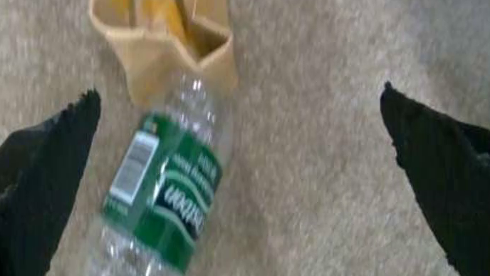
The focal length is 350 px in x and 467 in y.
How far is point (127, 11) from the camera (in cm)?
26.5
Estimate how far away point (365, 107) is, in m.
0.30
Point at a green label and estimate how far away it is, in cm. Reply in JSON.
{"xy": [168, 177], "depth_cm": 19.7}
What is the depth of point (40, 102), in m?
0.26
